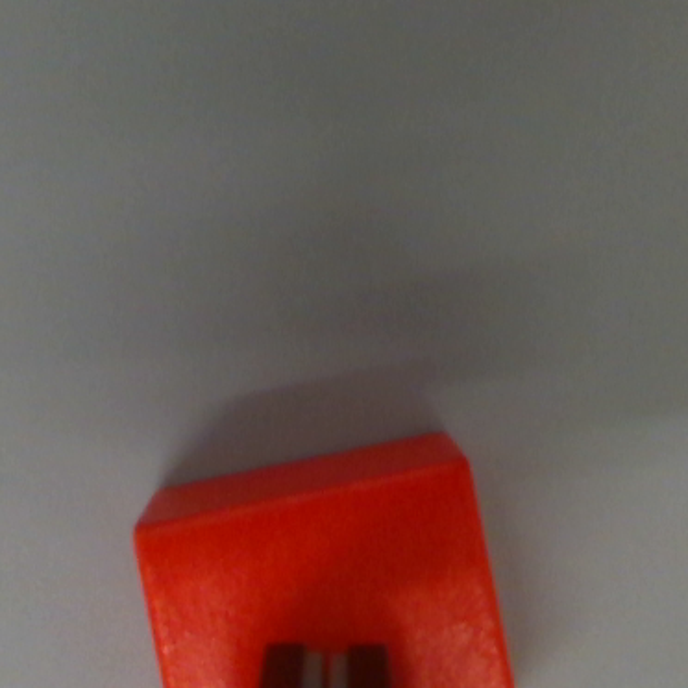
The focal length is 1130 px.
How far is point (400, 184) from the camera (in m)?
0.164
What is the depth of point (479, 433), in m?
0.166
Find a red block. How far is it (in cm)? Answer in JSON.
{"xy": [328, 553], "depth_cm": 14.7}
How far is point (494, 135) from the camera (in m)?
0.164
